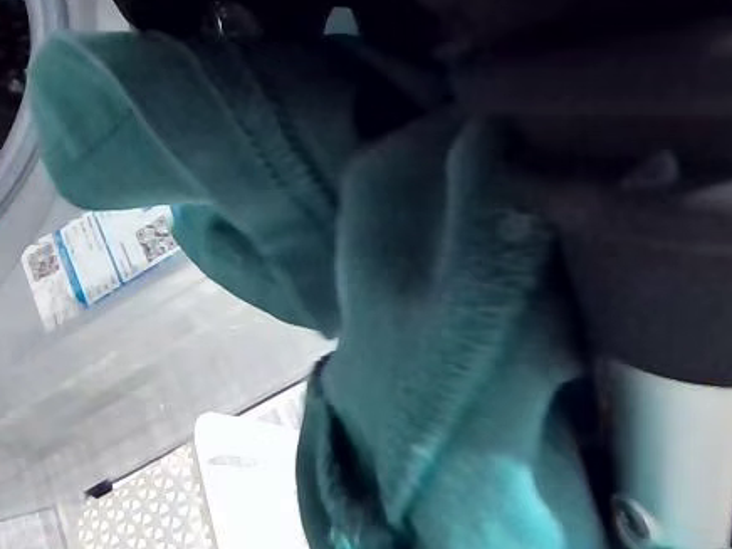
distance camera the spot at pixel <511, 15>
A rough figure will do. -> 57 mm
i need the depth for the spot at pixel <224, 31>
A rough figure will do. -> 80 mm
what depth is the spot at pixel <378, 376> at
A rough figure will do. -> 77 mm
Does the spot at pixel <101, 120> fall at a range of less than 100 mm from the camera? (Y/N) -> Y
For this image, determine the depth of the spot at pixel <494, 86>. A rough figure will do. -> 62 mm
